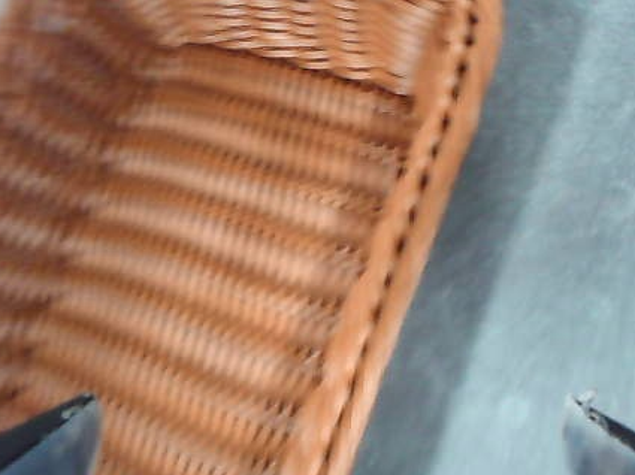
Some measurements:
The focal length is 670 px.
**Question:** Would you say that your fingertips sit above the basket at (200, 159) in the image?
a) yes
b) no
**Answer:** b

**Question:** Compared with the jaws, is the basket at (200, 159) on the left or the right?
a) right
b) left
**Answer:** b

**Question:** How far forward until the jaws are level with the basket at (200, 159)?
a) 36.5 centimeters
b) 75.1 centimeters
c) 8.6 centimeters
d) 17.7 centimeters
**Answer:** d

